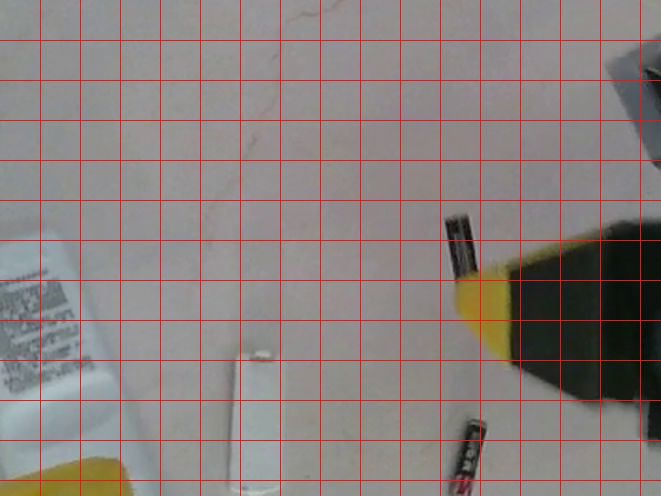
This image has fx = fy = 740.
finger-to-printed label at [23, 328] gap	0.243 m
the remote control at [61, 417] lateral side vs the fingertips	left
